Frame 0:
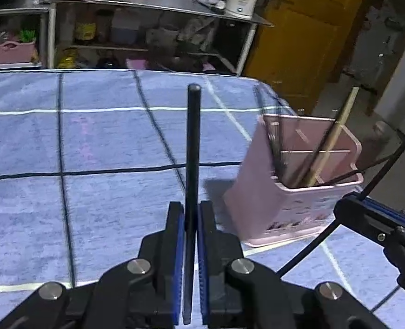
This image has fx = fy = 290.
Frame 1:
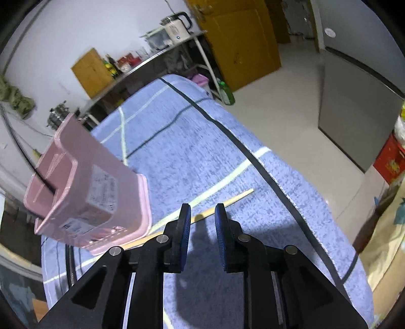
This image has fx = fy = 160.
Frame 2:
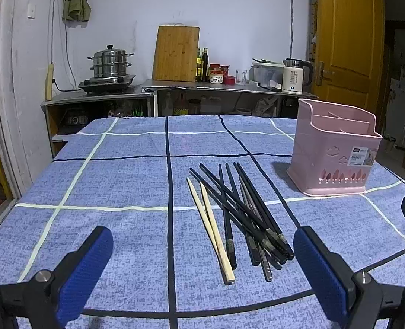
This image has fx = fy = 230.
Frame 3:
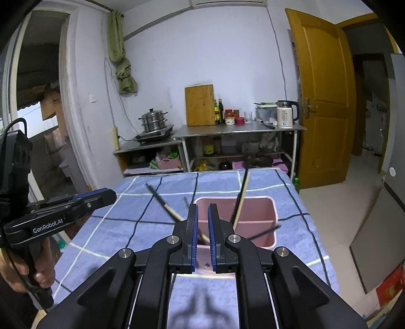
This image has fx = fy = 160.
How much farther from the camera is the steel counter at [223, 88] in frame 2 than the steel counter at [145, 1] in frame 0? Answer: 224 mm.
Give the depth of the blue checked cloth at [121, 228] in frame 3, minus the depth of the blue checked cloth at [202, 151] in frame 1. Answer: 233 mm.
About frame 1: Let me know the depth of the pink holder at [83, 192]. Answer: 102 mm.
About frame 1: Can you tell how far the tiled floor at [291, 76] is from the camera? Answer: 1273 mm.
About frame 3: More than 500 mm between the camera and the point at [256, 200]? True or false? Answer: False.
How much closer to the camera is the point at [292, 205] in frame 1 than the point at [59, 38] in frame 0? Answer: 1134 mm.
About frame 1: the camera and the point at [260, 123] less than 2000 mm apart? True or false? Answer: True.
